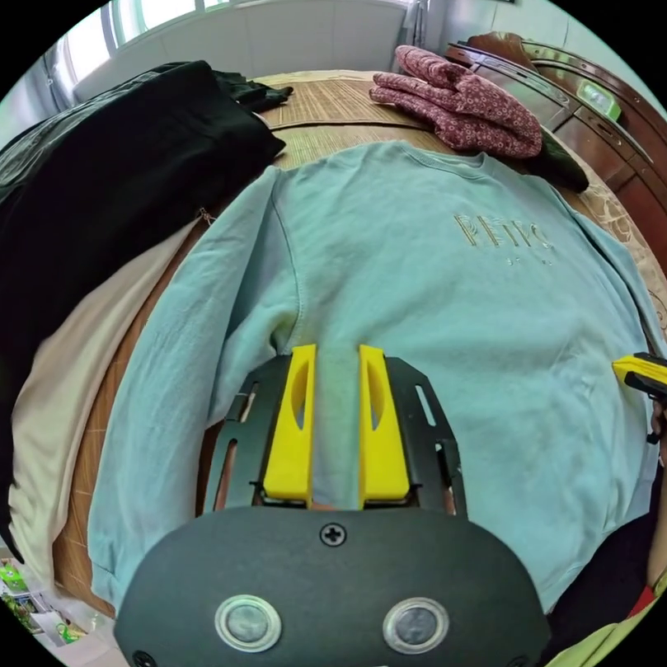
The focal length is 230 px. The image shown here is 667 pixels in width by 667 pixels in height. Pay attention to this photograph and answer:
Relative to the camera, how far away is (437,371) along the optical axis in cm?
19.4

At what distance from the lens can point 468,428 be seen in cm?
17.3

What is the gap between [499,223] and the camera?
0.920 ft

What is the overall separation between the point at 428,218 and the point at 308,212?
154 mm

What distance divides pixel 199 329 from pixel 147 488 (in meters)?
0.126

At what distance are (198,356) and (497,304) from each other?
0.969ft

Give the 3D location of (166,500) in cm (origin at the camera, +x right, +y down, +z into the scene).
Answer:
(-12.0, 11.5, 11.0)

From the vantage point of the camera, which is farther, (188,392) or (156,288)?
(156,288)

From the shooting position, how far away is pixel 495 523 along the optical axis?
0.440 feet

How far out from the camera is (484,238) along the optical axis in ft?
0.866

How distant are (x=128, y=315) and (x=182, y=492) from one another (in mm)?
211

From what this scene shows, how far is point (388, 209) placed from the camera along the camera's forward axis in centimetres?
27.3

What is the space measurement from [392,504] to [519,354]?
0.766ft

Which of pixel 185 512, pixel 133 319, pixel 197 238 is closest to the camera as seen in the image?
pixel 185 512

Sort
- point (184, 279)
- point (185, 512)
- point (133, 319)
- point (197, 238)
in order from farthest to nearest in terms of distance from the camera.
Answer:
1. point (197, 238)
2. point (133, 319)
3. point (184, 279)
4. point (185, 512)

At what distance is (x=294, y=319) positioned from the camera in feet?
0.658

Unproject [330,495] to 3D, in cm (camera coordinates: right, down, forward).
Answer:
(-0.2, 12.4, 15.1)

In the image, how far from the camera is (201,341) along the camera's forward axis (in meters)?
0.153

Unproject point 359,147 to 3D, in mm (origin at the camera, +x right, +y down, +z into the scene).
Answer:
(43, -314, 322)

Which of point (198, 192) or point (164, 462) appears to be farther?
point (198, 192)

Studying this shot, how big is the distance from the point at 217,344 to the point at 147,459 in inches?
4.03

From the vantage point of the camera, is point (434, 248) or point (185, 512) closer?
point (185, 512)

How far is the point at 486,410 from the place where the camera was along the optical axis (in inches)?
7.07
